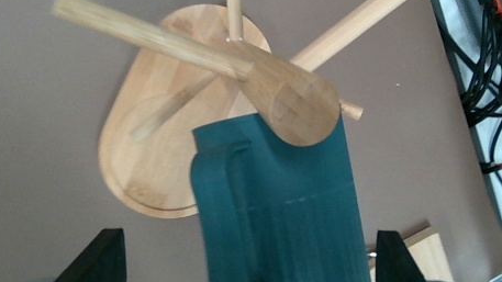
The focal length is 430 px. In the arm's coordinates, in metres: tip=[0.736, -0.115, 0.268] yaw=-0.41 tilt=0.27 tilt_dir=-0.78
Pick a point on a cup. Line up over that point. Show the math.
Cup: at (279, 227)
Where the gripper would land: (242, 233)
Error right in the picture ≈ 0.017 m
Error up in the picture ≈ 0.001 m
Picture right, in the arm's axes = (cos(yaw), sin(yaw)) = (cos(-0.41), sin(-0.41)) = (0.917, -0.399)
Picture up, in the arm's axes = (-sin(yaw), cos(yaw)) = (0.399, 0.917)
Move = error right × picture right + error up × picture up = 0.017 × (0.917, -0.399) + 0.001 × (0.399, 0.917) = (0.016, -0.006) m
Target = tip + move = (0.736, -0.115) + (0.016, -0.006) = (0.752, -0.121) m
Length of the move = √(0.016² + (-0.006)²) = 0.017 m
Already lined up (within 0.02 m)? 0.017 < 0.02, so yes
